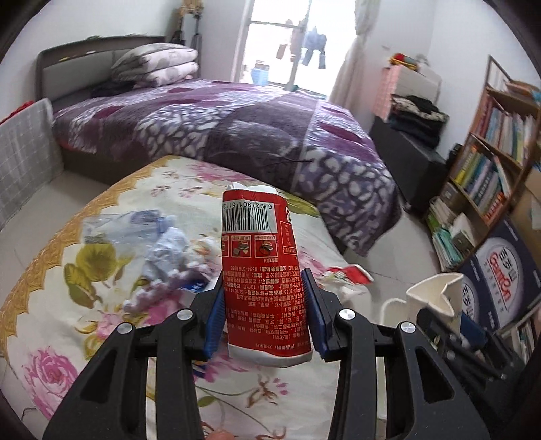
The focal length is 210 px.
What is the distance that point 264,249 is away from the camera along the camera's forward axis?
10.1 cm

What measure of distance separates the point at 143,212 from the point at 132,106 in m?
0.688

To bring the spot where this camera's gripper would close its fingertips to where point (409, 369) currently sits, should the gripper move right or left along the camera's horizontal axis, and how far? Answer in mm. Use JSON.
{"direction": "right", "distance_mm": 47}

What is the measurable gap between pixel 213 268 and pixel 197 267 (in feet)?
0.094

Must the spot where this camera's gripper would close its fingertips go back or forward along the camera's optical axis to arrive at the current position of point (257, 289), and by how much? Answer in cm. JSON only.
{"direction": "back", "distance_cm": 3.6}

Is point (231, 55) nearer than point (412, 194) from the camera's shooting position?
No

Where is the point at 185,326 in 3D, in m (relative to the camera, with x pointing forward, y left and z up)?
(0.071, 0.032, -0.040)

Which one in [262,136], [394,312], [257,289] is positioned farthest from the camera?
[262,136]

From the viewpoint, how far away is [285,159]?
507 mm

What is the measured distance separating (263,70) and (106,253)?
8.763 feet

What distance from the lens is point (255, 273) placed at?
97mm

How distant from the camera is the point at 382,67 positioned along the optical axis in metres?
1.545

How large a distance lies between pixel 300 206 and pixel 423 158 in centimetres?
101.1

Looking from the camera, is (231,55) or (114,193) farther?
(231,55)

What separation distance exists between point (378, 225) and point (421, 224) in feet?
2.721

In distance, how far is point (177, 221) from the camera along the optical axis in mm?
358

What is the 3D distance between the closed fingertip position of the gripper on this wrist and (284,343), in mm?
50

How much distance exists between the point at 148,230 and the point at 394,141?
174.8 cm

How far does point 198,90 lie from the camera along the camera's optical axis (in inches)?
41.95

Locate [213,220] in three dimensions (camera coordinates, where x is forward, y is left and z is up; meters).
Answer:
(0.372, 0.096, 0.007)

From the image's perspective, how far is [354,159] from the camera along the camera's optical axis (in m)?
0.515

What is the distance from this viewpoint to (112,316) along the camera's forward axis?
8.27 inches

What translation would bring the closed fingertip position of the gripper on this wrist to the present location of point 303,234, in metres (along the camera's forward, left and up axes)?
(0.272, -0.072, 0.015)

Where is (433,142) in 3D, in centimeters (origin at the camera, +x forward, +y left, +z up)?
(122.7, -140.3, 68.3)

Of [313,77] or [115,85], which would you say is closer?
[115,85]

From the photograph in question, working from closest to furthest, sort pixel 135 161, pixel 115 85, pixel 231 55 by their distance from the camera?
pixel 135 161
pixel 115 85
pixel 231 55

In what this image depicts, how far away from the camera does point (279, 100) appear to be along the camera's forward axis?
3.470ft
